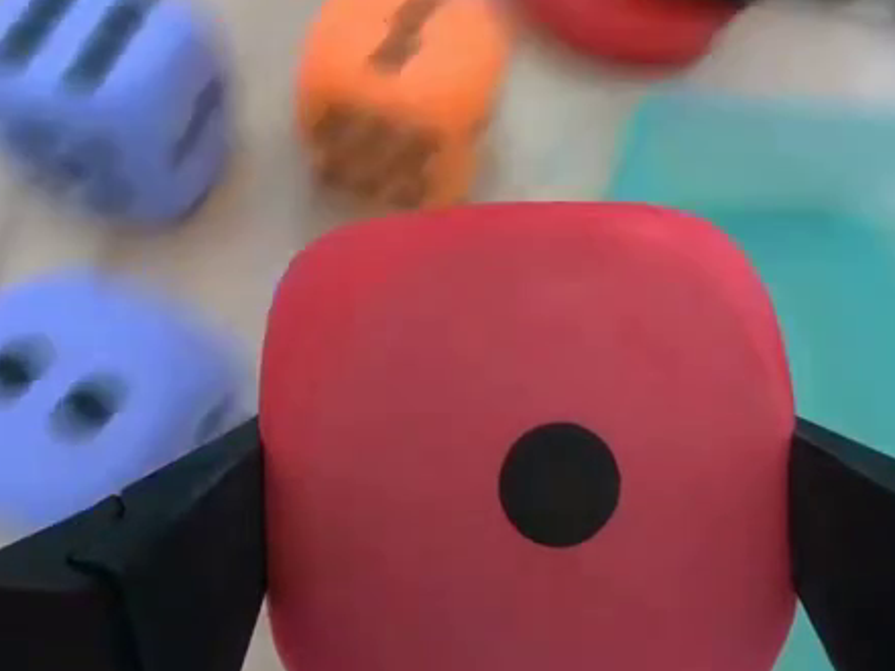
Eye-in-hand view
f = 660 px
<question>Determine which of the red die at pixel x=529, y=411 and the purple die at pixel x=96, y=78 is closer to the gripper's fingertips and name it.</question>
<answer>The red die.</answer>
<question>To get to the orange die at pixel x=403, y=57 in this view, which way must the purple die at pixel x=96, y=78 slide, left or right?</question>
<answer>Right.</answer>
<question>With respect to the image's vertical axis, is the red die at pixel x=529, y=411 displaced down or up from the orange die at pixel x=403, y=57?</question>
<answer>Down.</answer>
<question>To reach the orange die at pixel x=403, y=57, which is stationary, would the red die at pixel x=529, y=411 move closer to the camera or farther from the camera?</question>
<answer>Farther.</answer>
